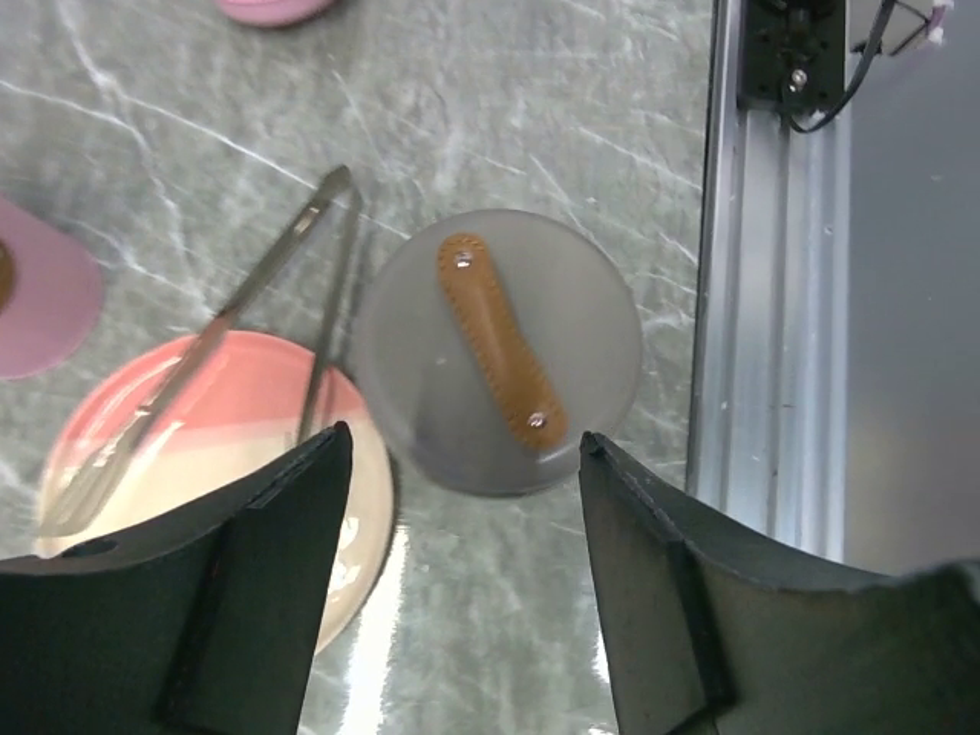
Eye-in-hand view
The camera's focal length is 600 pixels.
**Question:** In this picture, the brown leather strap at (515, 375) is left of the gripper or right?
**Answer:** For the brown leather strap at (515, 375), it's right.

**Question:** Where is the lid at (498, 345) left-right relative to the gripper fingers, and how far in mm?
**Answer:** About 9 mm right, I think.

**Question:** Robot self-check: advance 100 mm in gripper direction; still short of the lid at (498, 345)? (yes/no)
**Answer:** No.

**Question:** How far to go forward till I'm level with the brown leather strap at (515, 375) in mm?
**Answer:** Roughly 47 mm ahead of the tips.

